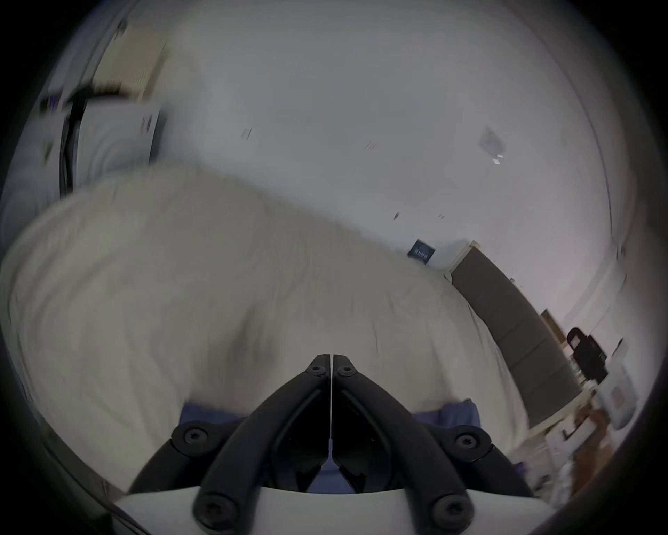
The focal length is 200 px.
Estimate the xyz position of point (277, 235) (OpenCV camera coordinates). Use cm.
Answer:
(-18.6, -10.8, 62.9)

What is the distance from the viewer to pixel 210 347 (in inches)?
10.45

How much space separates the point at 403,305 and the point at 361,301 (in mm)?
192

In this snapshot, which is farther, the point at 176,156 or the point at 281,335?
the point at 176,156

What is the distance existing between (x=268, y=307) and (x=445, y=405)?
51.5cm

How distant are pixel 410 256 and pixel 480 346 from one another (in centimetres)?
74.2

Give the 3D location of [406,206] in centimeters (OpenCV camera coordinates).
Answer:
(42.9, -36.9, 109.9)

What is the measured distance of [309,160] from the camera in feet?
3.107

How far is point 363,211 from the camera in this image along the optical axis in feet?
3.647

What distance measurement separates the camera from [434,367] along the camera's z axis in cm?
48.9

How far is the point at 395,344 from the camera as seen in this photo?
0.488 meters

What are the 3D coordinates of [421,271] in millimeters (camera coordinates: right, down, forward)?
(511, 15, 1088)

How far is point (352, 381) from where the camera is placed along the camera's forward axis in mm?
79

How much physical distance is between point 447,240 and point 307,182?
3.269ft

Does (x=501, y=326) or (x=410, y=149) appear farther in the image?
(x=410, y=149)

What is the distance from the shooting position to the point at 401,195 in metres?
1.062

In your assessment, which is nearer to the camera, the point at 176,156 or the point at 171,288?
the point at 171,288

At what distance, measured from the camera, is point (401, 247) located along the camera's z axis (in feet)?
4.092

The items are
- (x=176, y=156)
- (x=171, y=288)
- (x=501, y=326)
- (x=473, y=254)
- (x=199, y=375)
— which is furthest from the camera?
(x=473, y=254)

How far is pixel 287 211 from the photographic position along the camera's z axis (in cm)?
84.7

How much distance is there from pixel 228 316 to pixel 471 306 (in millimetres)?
1199

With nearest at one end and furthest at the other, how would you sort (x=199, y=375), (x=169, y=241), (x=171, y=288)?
(x=199, y=375), (x=171, y=288), (x=169, y=241)

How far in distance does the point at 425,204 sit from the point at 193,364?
1.272 meters
